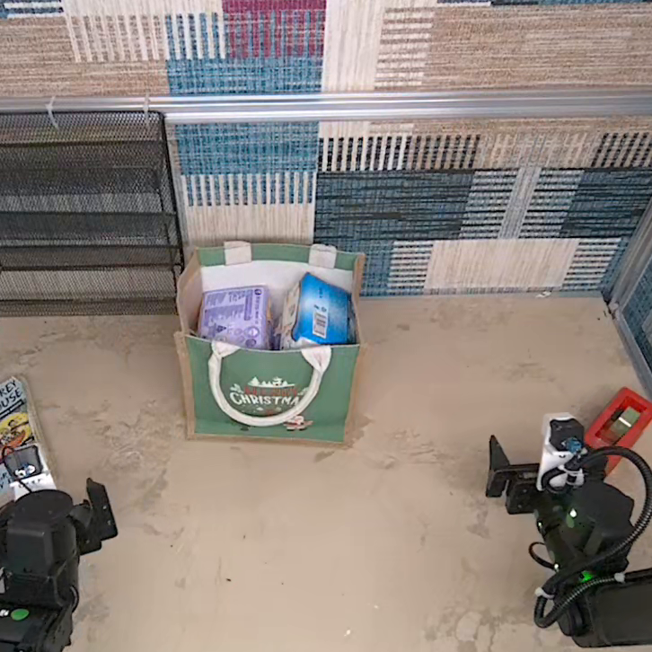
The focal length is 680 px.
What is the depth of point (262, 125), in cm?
100.8
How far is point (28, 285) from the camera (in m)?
1.213
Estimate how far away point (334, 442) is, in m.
1.032
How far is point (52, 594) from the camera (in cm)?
64.3
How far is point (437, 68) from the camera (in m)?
0.941
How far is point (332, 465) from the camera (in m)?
1.038
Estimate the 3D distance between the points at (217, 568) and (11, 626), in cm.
35.4
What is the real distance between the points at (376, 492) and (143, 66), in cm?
68.0
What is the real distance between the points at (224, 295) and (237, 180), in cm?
20.6
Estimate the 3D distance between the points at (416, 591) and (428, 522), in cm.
10.2
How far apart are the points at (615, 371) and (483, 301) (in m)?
0.249
